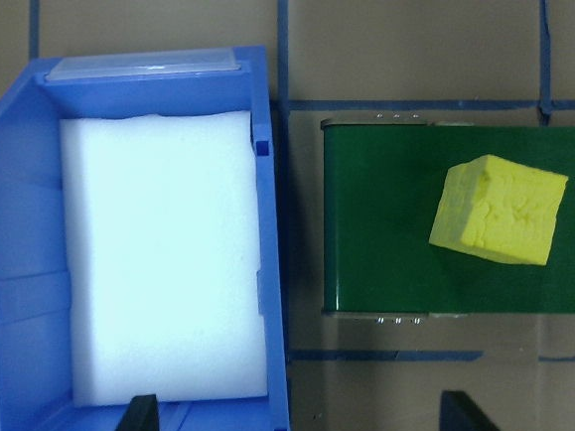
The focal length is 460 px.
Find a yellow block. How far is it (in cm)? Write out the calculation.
Position in the image: (499, 206)
Edge pixels: (442, 194), (554, 224)
Size in pixels = √((554 - 442)² + (224 - 194)²) = 116 px
Actual size ≈ 7.8 cm
Depth = focal length · actual size / size in pixels = 460 · 7.8 / 116 = 30.9 cm
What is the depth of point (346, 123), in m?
0.362
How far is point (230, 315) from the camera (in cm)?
40.4
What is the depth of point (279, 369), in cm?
29.6
